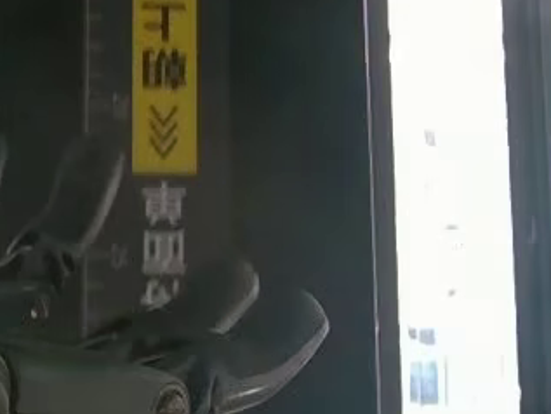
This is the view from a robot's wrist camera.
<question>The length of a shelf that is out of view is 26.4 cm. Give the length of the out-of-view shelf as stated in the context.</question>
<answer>26.4 cm</answer>
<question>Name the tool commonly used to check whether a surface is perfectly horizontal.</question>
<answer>A spirit level</answer>
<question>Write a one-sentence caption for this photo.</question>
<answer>Dark gripper fingers reach in front of a dark surface with a yellow marked strip, beside a brightly lit opening.</answer>
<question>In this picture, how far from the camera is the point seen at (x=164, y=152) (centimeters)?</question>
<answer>Roughly 25.1 cm.</answer>
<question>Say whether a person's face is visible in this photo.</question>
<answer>No, none is visible.</answer>
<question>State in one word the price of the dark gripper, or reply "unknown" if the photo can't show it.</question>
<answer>Unknown</answer>
